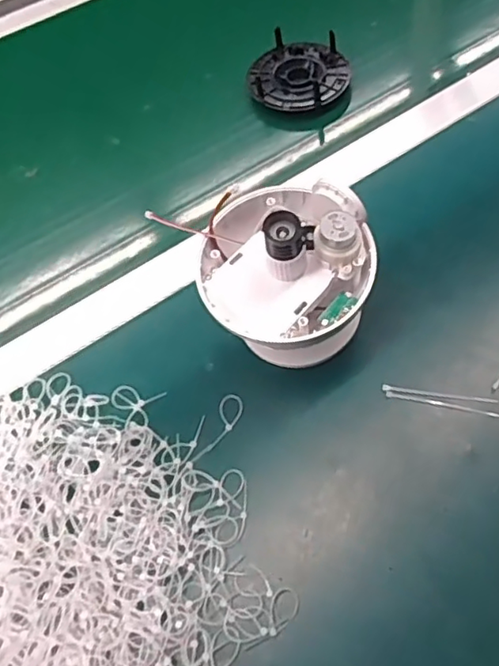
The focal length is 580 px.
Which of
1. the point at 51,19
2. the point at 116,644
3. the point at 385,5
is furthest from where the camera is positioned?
the point at 385,5

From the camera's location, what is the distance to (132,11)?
0.740m

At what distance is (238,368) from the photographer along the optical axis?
43.4 centimetres

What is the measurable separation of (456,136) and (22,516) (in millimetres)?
451

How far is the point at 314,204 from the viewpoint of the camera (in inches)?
16.02

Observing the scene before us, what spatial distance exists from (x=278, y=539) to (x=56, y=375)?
0.663 feet

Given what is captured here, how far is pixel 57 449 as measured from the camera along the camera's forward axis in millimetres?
427

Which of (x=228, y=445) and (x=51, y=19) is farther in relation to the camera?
(x=51, y=19)

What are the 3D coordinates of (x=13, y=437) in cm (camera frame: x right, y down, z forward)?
(-15.7, 6.8, 43.8)

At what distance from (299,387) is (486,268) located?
175 millimetres

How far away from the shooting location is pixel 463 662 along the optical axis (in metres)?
0.337

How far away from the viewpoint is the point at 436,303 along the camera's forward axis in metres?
0.429

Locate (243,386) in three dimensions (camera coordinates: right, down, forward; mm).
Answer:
(-2, 36, 429)

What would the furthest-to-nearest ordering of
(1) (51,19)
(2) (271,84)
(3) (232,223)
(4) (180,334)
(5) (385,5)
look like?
(5) (385,5) > (1) (51,19) > (2) (271,84) > (4) (180,334) > (3) (232,223)

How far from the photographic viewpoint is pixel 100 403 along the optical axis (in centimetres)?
44.1

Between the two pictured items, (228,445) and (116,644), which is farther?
(228,445)

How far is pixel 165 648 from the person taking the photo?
0.363m

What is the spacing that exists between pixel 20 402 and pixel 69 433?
0.049 meters

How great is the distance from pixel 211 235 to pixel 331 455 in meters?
0.169

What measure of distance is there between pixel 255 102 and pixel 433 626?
0.453 metres

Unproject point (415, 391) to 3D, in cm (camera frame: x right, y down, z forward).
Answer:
(11.7, 4.0, 40.3)

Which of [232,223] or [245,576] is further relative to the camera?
[232,223]

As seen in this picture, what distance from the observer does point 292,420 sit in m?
0.414
